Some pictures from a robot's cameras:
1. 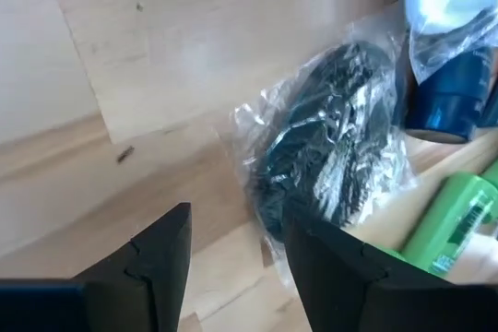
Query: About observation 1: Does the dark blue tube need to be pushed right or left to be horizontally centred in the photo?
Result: left
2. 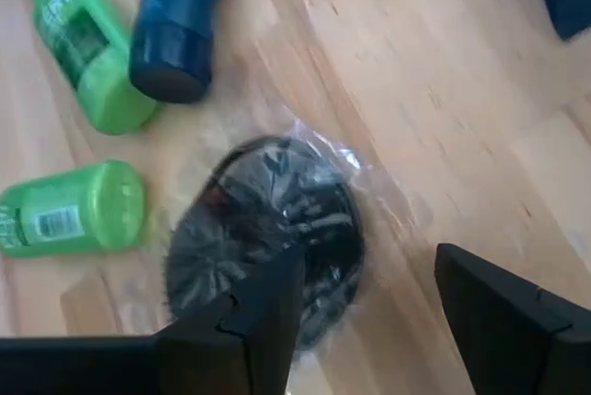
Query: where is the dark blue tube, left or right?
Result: left
